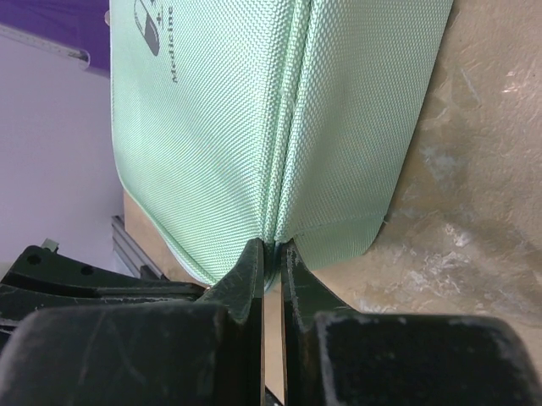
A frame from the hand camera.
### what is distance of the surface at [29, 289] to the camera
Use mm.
204 mm.

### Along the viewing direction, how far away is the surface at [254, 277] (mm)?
98 mm.

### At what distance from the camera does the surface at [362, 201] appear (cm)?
17.1 cm.

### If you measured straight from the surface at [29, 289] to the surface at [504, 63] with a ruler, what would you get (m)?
0.283 m.

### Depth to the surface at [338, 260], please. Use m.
0.191 m.

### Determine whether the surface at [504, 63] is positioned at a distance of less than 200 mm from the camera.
Yes.

